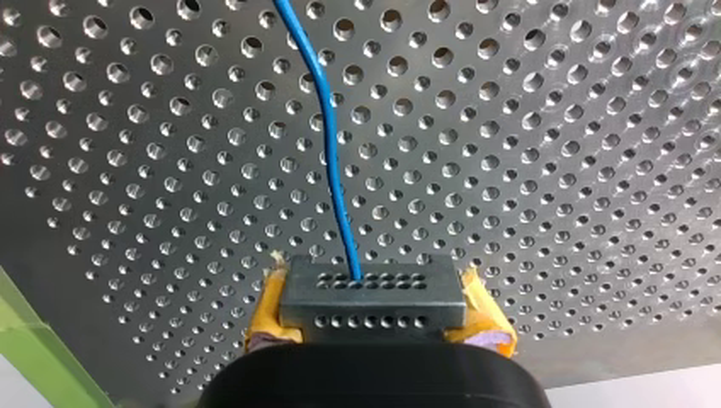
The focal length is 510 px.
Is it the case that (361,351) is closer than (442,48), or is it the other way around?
(361,351)

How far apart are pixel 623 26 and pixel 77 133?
0.250 meters

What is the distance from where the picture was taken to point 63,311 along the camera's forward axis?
0.315 m

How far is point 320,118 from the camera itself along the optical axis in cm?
24.7

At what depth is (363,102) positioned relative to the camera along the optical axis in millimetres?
238

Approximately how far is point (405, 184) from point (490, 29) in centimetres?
8.6

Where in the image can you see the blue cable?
(334, 160)

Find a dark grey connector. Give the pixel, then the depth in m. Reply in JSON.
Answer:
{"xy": [374, 296], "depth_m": 0.114}

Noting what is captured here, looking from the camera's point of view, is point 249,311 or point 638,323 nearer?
point 249,311

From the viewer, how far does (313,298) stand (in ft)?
0.371

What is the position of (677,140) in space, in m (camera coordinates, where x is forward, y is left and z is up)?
(0.260, -0.159, 0.040)

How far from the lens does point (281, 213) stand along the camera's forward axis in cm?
27.7

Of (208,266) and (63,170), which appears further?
(208,266)

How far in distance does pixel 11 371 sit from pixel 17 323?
2.30 inches

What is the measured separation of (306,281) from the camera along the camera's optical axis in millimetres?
120

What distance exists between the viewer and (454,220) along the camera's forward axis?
11.25 inches

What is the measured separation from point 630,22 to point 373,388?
214 millimetres

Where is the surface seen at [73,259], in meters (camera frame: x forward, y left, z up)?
(0.288, 0.162, -0.023)

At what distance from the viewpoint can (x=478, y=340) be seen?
0.115 meters
